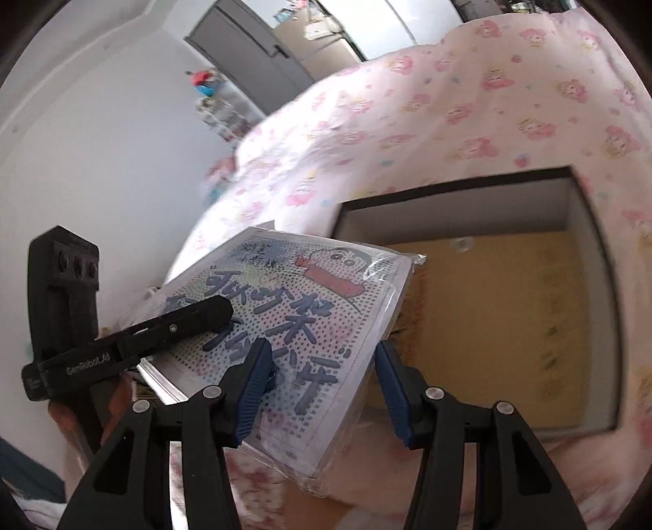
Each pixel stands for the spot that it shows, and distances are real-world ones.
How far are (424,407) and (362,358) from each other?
48mm

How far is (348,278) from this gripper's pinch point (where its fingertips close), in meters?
0.05

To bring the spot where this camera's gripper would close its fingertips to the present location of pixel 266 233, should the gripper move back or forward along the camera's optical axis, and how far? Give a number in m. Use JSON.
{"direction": "forward", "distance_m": 0.076}

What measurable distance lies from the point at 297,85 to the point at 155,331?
9.200ft

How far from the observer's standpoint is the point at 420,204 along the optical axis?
25.9cm

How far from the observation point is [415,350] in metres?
0.24

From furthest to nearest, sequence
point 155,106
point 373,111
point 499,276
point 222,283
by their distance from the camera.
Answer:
point 155,106
point 373,111
point 499,276
point 222,283

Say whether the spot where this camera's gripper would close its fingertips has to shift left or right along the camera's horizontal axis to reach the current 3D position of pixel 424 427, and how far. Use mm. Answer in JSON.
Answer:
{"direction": "right", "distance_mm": 31}

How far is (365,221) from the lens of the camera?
0.32 metres

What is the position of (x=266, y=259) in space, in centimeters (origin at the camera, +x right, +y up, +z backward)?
(-4.2, 1.3, -18.1)

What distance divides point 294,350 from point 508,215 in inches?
10.30

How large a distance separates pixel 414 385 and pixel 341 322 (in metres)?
0.06

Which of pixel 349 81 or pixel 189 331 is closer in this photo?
pixel 189 331

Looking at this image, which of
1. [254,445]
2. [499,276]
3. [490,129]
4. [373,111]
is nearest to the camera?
[254,445]

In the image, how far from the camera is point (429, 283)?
26.5 centimetres

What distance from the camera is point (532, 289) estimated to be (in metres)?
0.19

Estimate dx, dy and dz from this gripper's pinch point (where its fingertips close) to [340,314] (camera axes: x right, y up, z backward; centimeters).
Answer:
(0.8, 1.6, -0.9)

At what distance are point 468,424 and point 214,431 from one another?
0.266 feet

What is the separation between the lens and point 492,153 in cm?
31.7

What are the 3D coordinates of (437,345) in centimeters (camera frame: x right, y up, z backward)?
(11.4, -6.7, -22.7)

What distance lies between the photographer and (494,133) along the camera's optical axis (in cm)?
33.1

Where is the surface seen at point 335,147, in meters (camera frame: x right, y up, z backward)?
(0.031, 0.330, -0.579)

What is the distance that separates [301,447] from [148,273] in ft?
7.70

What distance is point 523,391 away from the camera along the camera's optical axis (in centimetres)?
15.3

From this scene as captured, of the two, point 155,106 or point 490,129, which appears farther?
point 155,106

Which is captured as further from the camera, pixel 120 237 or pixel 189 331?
pixel 120 237

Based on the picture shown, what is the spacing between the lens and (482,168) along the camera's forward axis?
12.55 inches
